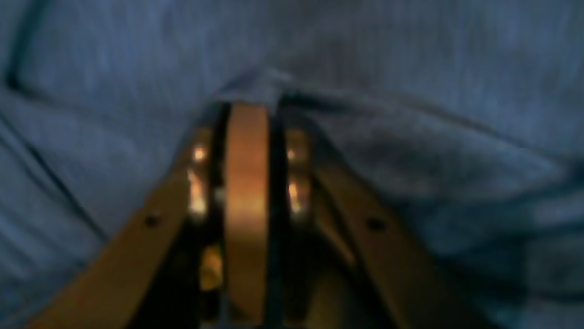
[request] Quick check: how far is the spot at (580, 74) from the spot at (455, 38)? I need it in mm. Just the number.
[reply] 39
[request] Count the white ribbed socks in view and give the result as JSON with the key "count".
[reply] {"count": 0}
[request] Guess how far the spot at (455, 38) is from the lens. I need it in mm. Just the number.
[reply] 171
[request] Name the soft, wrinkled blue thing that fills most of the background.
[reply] Blue fabric
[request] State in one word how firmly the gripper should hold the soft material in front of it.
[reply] Gently
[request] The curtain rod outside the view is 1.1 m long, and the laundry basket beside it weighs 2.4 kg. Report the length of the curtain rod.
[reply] The curtain rod is 1.1 m long.
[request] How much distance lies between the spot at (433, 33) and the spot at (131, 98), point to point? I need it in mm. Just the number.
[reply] 117
